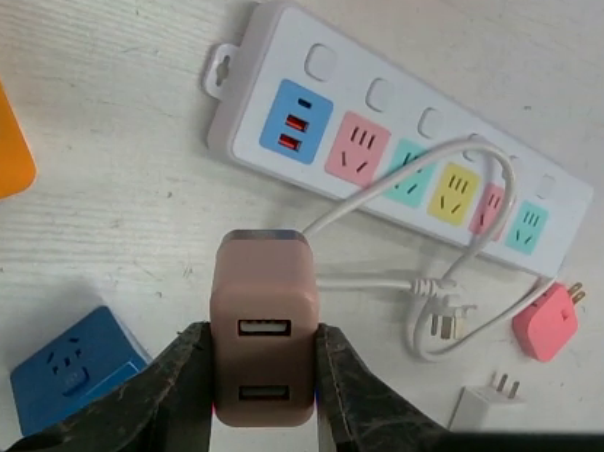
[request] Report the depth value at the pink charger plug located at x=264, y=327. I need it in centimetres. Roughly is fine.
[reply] Roughly 13cm.
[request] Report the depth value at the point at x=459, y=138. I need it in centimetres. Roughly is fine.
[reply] Roughly 35cm.
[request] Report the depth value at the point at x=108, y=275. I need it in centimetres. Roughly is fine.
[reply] Roughly 29cm.
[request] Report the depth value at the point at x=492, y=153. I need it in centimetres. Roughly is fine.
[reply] Roughly 35cm.
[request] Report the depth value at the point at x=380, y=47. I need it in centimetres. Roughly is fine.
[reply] Roughly 34cm.
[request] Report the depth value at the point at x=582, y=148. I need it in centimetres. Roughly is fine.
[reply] Roughly 47cm.
